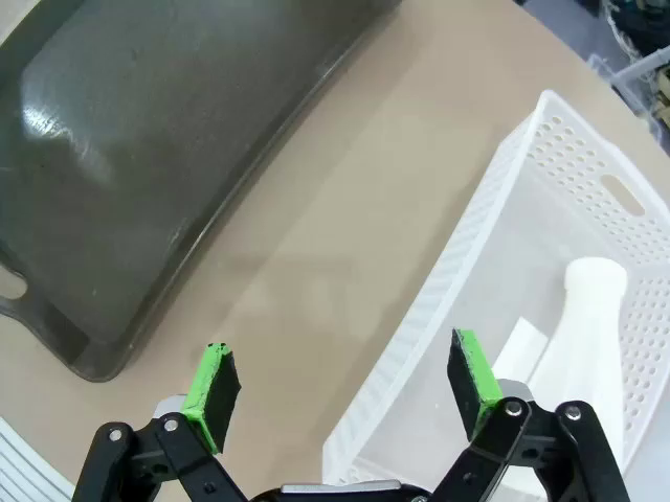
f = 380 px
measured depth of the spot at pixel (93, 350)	0.214 m.
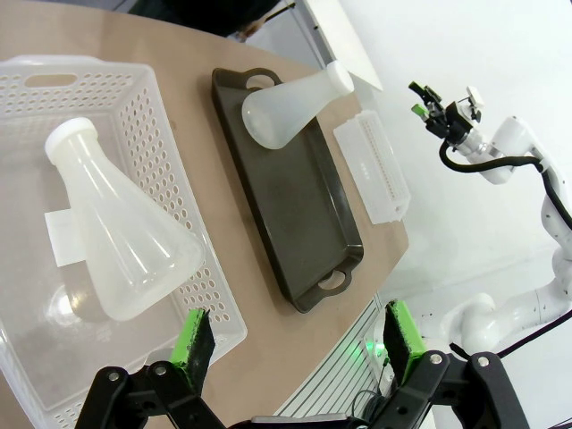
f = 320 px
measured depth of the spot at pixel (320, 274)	0.559 m.
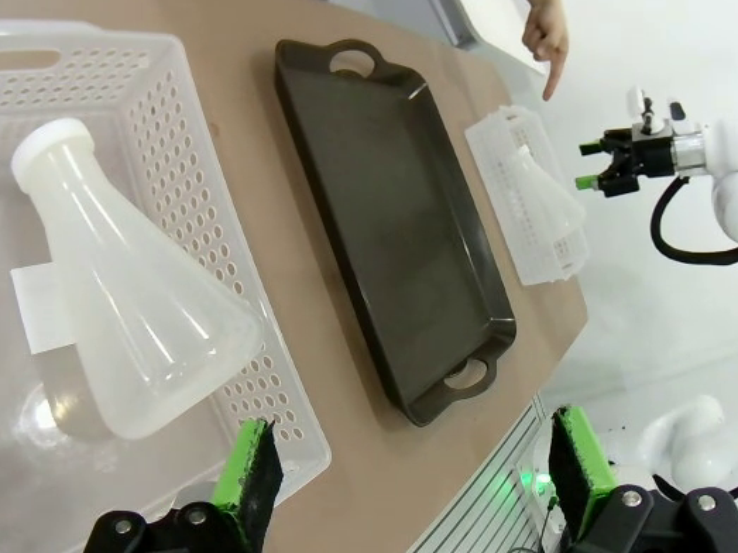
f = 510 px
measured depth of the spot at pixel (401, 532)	0.429 m.
